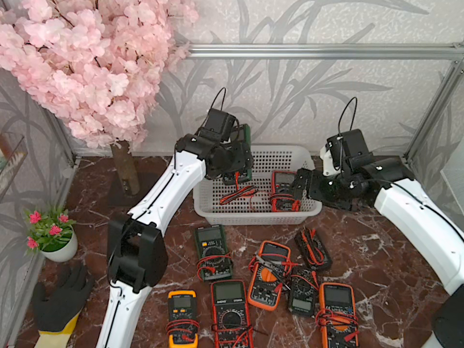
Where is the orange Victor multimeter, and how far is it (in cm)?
(272, 260), 91.6 cm
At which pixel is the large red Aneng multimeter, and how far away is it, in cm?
(234, 336), 81.1 cm
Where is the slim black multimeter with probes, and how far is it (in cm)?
(314, 251), 95.0 cm
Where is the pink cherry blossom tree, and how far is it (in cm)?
(99, 37), 60.5 cm
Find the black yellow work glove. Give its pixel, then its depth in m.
(57, 307), 0.868 m
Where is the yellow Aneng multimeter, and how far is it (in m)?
(182, 323), 0.827 m
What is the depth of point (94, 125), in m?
0.715
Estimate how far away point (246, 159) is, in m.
0.887
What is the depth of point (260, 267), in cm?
91.3
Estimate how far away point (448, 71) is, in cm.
102.5
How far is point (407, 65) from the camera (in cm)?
102.3
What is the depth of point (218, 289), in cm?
89.9
